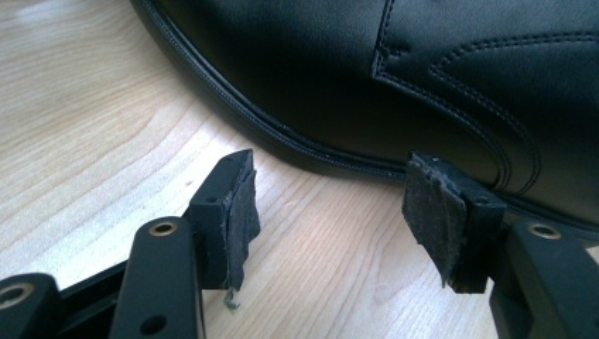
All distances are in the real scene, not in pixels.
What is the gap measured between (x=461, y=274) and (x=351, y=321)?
6.6cm

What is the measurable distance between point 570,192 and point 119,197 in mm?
186

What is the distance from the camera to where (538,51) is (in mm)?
100

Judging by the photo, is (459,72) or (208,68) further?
(208,68)

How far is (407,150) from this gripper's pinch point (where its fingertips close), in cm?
3.3

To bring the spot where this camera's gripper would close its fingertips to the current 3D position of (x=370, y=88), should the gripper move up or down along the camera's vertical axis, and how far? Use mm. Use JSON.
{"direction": "up", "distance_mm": 33}

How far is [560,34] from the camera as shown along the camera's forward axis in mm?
97

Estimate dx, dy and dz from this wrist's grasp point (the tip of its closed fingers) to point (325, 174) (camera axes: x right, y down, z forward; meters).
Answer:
(0.003, 0.000, 0.040)

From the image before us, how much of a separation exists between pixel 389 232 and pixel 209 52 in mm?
116

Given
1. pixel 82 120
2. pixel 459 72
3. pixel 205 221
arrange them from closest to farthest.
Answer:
1. pixel 205 221
2. pixel 459 72
3. pixel 82 120

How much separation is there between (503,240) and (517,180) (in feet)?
0.242

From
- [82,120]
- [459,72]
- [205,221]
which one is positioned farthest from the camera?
[82,120]

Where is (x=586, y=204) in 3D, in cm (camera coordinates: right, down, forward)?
(12.4, 1.5, 13.1)

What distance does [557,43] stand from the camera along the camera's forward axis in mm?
98

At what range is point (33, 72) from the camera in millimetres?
131

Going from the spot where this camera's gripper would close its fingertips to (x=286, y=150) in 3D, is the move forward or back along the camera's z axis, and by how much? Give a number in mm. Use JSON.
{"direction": "forward", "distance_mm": 33}

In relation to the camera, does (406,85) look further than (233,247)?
Yes

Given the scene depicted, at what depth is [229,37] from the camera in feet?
0.395

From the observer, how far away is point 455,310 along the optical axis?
0.471ft

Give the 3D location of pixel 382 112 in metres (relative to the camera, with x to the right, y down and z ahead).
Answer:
(0.032, -0.023, 0.120)

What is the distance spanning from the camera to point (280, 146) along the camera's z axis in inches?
5.61

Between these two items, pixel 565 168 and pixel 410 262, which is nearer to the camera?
pixel 565 168

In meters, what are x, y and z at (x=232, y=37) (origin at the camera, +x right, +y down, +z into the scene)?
(-0.026, -0.052, 0.120)

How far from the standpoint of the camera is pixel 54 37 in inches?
5.53

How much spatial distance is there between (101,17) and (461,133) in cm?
17.6

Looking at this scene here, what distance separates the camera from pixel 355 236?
5.66 inches

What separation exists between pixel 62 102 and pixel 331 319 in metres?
0.146
